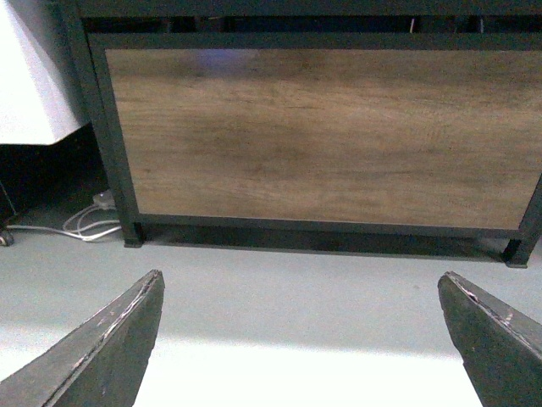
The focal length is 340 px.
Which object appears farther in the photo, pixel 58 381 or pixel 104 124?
pixel 104 124

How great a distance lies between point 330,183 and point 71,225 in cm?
80.0

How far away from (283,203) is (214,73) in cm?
32.7

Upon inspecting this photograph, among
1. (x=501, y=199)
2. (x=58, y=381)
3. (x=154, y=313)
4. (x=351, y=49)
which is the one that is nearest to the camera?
(x=58, y=381)

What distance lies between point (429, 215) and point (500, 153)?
196 millimetres

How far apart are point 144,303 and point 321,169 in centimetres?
69.4

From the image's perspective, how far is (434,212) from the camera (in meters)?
0.790

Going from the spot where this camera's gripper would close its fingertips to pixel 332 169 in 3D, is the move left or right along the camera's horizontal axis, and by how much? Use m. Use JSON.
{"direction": "right", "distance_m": 0.129}

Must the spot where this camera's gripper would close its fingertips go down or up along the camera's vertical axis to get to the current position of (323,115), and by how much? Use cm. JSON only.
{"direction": "up", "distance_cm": 21.1}

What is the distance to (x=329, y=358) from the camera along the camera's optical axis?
63.9 cm

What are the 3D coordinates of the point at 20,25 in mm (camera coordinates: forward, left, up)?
(638, 477, 346)

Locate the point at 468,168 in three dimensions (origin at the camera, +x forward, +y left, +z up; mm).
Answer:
(728, -430, 85)

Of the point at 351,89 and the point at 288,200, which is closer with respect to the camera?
the point at 351,89

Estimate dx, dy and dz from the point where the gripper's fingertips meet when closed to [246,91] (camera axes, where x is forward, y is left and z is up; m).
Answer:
(0.575, 0.056, 0.256)

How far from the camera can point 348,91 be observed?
26.14 inches

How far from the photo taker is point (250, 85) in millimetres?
670

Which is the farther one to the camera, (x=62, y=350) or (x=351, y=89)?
(x=351, y=89)

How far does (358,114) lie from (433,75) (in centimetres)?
15.3

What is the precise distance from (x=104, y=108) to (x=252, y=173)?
0.349 metres

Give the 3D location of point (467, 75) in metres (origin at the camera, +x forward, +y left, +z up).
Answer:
(0.637, -0.376, 0.251)

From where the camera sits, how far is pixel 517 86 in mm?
641

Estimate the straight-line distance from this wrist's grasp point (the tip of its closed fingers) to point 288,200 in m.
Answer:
0.705

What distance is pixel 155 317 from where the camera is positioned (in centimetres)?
9.3

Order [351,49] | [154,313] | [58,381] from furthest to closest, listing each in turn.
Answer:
1. [351,49]
2. [154,313]
3. [58,381]

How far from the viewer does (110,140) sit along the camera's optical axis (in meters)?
0.761

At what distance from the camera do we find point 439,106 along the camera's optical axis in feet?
2.191

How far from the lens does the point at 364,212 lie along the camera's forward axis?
80.4cm
